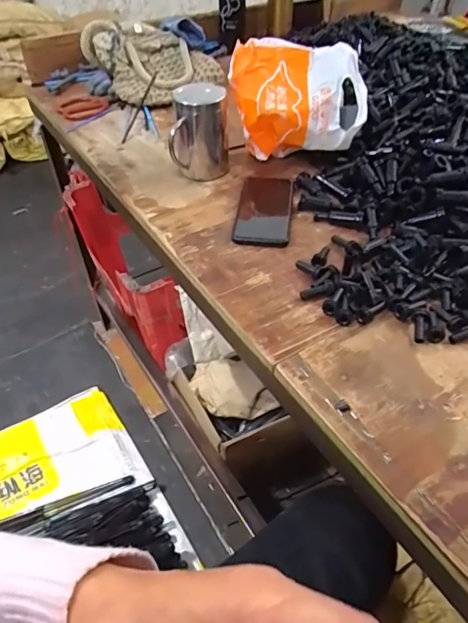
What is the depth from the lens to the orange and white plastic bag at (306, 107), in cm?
69.4
